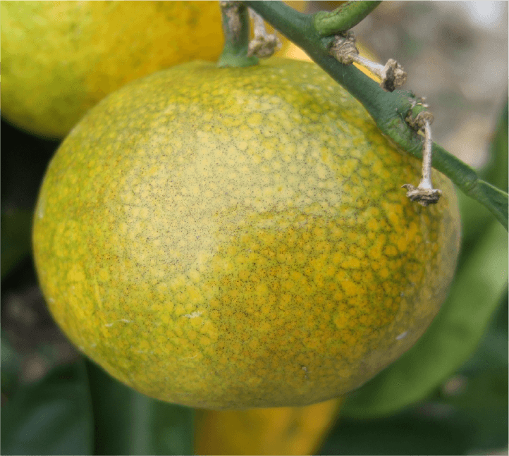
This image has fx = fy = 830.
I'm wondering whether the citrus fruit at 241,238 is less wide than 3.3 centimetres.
no
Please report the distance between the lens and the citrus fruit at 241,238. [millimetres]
112 millimetres
